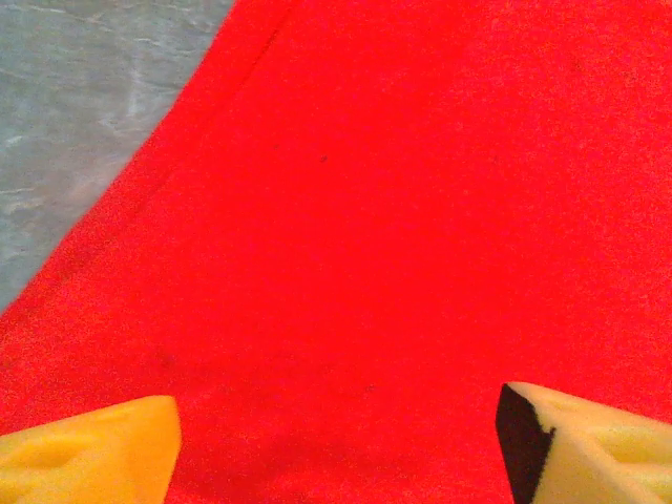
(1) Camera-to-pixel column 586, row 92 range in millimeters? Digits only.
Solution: 165
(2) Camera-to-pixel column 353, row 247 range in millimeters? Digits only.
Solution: 154
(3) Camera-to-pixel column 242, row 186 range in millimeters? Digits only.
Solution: 151
